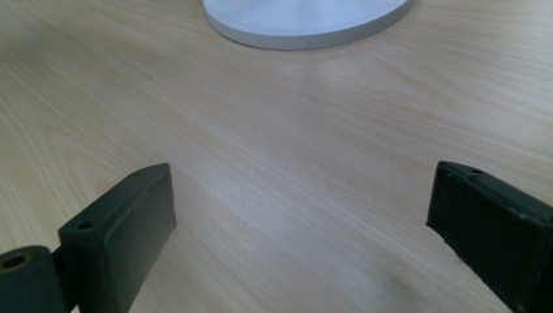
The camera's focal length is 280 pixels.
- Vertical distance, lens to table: 13.4 cm
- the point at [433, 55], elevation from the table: 0.0 cm
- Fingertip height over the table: 3.8 cm
